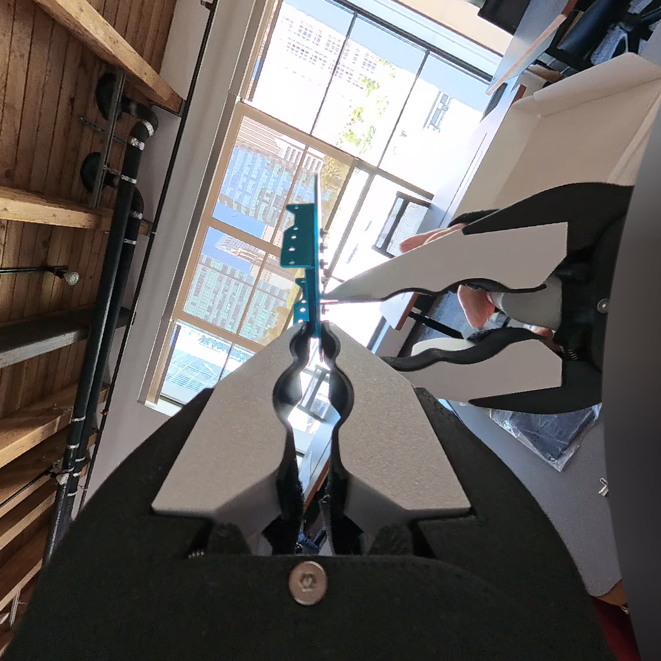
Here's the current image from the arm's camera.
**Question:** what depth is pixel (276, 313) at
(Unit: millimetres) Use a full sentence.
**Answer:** Pixel (276, 313) appears at a camera distance of 4113 millimetres.

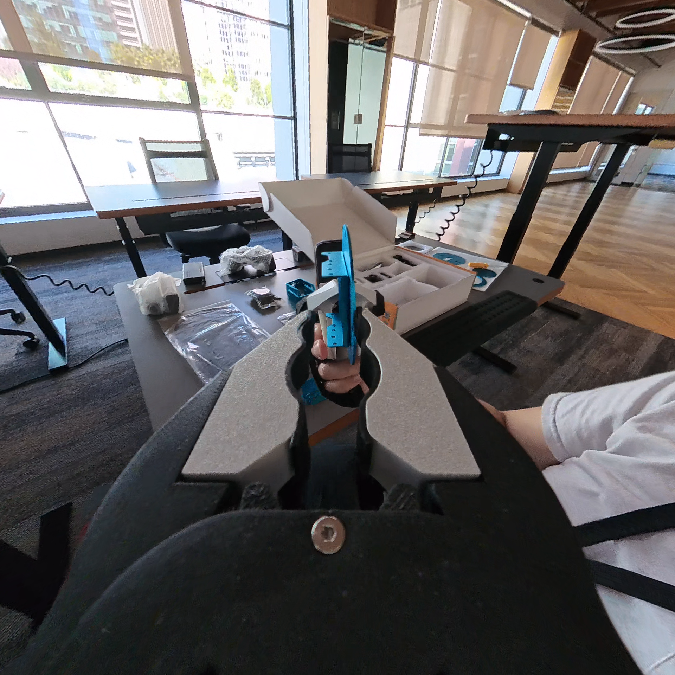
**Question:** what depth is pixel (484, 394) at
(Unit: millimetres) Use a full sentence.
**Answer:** Pixel (484, 394) appears at a camera distance of 1483 millimetres.

